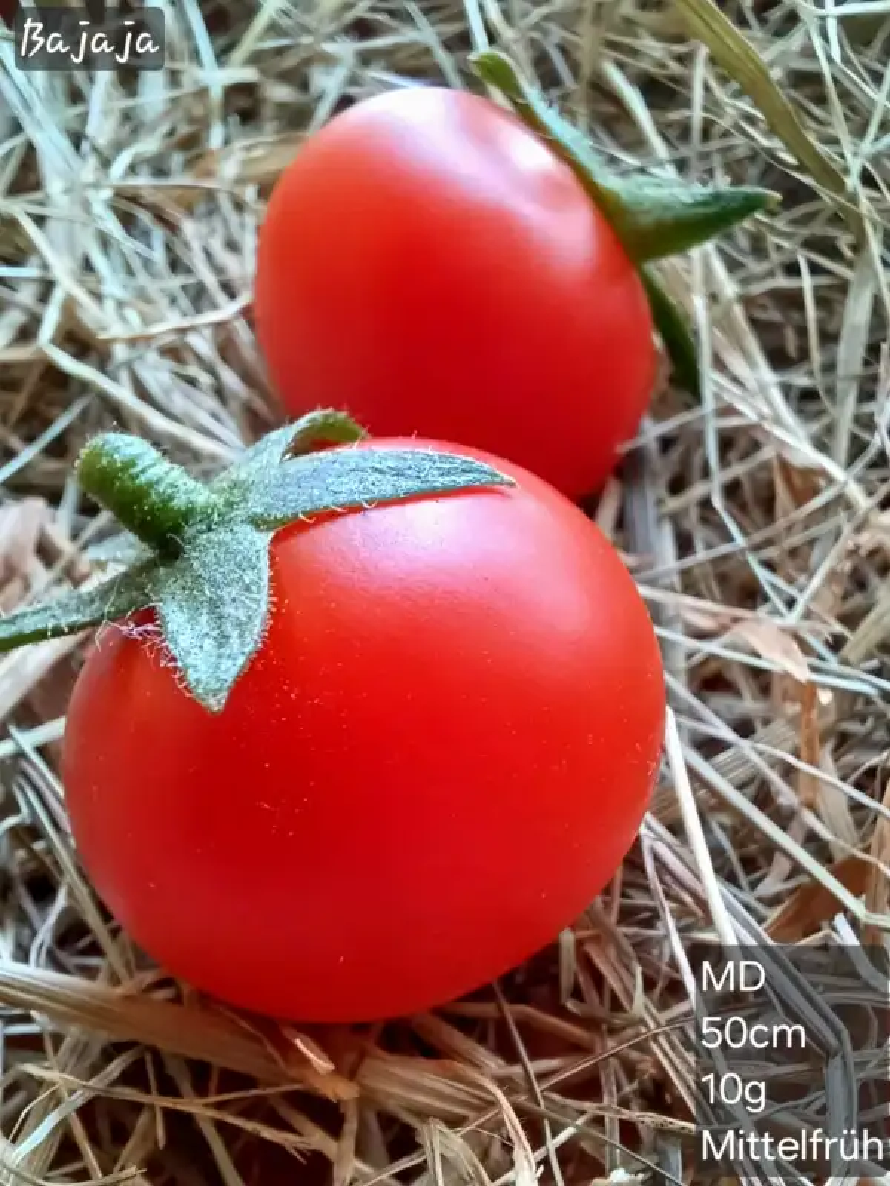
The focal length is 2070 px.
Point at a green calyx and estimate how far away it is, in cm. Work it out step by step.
Pixel: (635, 205)
Endpoints: (493, 51), (697, 392)
Size in the image = √((697 − 493)² + (392 − 51)²) = 397 px
Real size ≈ 2.1 cm
Distance from the camera = focal length × real size ÷ size in the image = 2070 × 2.1 ÷ 397 = 10.9 cm
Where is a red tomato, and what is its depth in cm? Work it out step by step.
Pixel: (380, 761)
Endpoints: (117, 916), (638, 601)
Size in the image = √((638 − 117)² + (916 − 601)²) = 609 px
Real size ≈ 2.6 cm
Distance from the camera = focal length × real size ÷ size in the image = 2070 × 2.6 ÷ 609 = 8.8 cm
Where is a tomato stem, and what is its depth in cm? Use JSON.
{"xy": [144, 489], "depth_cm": 9.1}
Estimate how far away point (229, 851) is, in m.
0.087
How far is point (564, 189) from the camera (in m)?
0.108
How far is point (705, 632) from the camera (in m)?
0.114
